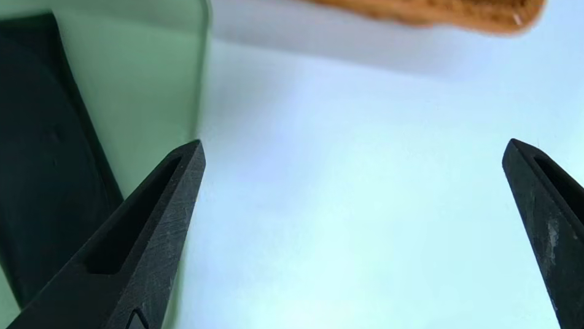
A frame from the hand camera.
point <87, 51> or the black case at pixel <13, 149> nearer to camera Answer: The black case at pixel <13, 149>
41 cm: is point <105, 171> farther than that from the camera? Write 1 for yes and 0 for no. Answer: 0
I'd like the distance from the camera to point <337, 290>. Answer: 30.2 cm
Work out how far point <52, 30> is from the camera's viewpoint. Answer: 25.9 cm
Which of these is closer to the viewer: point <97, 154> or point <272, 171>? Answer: Point <97, 154>
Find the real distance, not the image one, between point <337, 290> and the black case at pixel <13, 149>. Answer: 22.7 cm
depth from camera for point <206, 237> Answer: 28.4 cm
